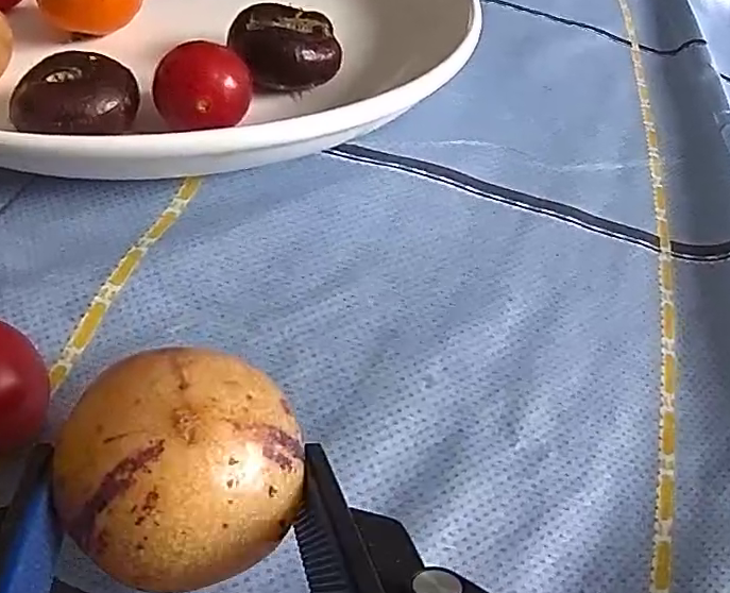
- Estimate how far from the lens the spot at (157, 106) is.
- about 18.8cm
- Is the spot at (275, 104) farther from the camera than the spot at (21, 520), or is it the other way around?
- the spot at (275, 104)
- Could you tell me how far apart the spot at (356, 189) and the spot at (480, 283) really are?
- about 5.0cm
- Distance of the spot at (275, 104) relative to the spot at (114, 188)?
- about 6.4cm
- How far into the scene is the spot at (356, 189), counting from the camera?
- about 20.9cm
